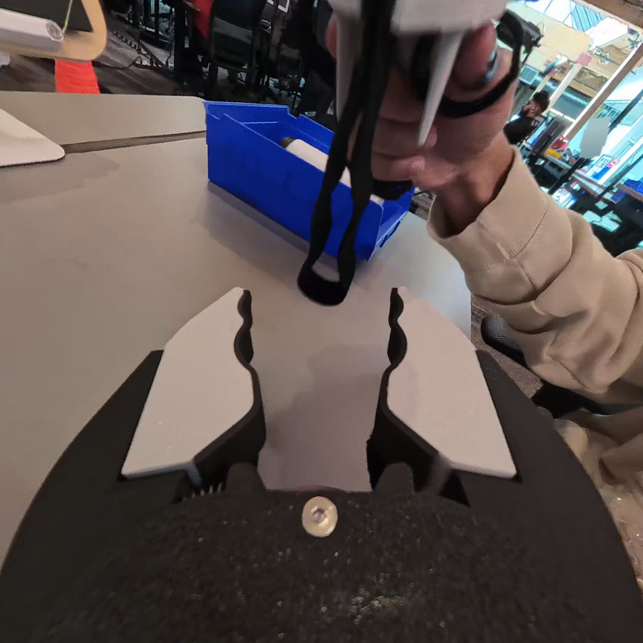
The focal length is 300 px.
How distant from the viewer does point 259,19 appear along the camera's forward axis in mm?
2351

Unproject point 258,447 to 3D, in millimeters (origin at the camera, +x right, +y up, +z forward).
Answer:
(-16, -32, 77)

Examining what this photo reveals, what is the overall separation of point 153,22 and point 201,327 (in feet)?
19.28

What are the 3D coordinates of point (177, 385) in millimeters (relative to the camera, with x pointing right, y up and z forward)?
(-38, -17, 79)

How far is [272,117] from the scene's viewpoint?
513 millimetres

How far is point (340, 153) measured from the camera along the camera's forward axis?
0.11 meters

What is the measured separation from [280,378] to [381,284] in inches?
9.08

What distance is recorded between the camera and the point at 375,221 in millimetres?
361

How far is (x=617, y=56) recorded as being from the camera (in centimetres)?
456.4

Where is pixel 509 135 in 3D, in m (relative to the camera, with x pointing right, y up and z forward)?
(2.016, 1.999, 3.070)

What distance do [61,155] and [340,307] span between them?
0.39 meters

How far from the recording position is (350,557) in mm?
46

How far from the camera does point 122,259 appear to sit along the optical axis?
0.29 m

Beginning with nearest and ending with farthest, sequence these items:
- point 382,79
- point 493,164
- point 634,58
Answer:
point 382,79, point 493,164, point 634,58

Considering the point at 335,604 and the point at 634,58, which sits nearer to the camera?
the point at 335,604

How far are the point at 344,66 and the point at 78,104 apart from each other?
59.9 centimetres

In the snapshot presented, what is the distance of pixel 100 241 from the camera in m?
0.29

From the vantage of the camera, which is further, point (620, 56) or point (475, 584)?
point (620, 56)

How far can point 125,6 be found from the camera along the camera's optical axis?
3708 millimetres

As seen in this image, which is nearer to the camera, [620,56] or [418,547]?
[418,547]

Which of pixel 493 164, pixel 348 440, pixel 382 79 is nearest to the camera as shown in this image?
pixel 382 79

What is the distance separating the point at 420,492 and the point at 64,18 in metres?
0.48

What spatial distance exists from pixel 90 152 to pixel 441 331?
51.5 centimetres
